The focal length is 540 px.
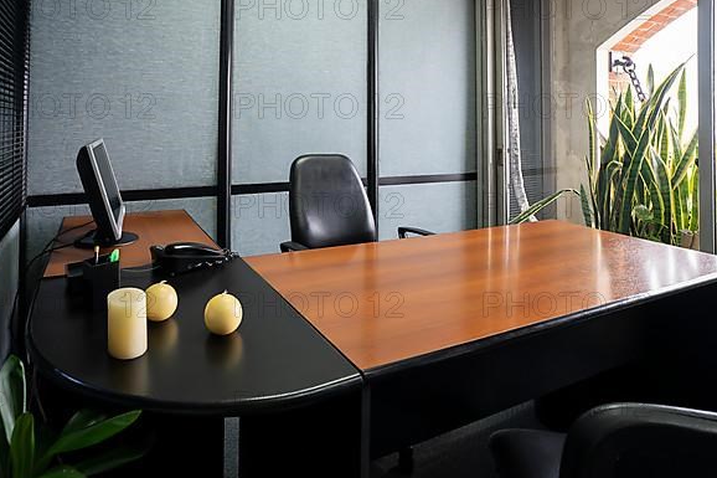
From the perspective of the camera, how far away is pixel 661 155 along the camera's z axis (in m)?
2.74

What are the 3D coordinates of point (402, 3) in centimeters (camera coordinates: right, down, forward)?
(29, -156, 358)

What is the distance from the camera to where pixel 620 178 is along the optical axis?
289 centimetres

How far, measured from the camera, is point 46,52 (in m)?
2.57

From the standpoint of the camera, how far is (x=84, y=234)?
7.22ft

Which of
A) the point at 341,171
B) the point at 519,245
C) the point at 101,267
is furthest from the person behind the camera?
the point at 341,171

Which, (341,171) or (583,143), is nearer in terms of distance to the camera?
(341,171)

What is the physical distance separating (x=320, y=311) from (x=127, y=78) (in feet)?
6.82

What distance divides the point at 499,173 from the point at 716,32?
1.58m

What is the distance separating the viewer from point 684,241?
272 centimetres

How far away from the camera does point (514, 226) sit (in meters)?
2.42

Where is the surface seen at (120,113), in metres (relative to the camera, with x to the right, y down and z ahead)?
(-1.22, -0.64, 2.78)

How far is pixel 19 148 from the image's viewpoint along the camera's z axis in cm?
238

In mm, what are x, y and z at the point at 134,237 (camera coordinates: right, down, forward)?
(-891, -5, 2150)

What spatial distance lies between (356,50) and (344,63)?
0.13 meters

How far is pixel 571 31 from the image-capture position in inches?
132

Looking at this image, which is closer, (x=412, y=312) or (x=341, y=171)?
(x=412, y=312)

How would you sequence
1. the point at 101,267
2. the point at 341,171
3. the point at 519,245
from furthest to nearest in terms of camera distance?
the point at 341,171 → the point at 519,245 → the point at 101,267

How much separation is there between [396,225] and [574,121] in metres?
1.30

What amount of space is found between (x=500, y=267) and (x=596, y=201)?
64.6 inches

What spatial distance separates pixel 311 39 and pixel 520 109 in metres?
1.52

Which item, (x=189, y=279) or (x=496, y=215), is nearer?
(x=189, y=279)

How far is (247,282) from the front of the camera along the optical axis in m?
1.50
